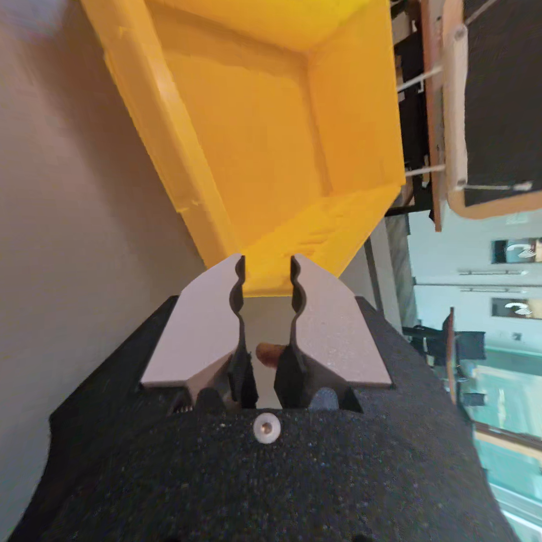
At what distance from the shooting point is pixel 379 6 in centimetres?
23.8

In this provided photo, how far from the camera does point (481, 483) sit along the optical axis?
46mm

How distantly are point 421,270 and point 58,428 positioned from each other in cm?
543.7

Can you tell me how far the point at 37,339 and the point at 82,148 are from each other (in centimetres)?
10.6

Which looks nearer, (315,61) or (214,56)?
(214,56)

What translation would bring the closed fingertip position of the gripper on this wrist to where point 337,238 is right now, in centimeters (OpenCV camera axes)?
(6.1, -2.1, 5.9)

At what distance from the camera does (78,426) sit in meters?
0.053

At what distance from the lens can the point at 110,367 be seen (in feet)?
0.218

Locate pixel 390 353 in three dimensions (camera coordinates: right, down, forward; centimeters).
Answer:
(3.8, 2.6, 7.2)

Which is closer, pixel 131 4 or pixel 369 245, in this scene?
pixel 131 4

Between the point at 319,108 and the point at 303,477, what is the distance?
0.372m

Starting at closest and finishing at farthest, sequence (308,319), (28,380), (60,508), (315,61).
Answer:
(60,508), (308,319), (28,380), (315,61)

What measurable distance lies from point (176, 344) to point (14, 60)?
161 millimetres

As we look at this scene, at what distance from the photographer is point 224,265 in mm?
114

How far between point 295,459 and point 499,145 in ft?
1.632

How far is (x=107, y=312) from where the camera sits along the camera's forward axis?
0.138m

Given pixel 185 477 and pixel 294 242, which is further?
pixel 294 242

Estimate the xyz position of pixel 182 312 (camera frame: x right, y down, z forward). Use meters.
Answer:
(-0.033, 0.016, 0.085)

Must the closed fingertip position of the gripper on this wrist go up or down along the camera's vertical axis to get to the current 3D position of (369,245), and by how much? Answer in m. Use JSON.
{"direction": "up", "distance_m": 0.051}

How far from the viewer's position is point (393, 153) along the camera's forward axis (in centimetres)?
29.2

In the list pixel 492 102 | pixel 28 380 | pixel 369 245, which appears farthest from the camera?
pixel 369 245

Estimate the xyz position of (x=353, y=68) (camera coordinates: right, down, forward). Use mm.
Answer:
(99, -241, 271)

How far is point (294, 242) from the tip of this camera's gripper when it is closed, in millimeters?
76

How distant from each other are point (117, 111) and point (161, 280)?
111 mm

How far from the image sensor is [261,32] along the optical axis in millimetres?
222

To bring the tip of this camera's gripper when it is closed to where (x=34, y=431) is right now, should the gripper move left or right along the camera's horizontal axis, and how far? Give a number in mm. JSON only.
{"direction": "left", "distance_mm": 116}

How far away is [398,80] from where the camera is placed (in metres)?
1.911
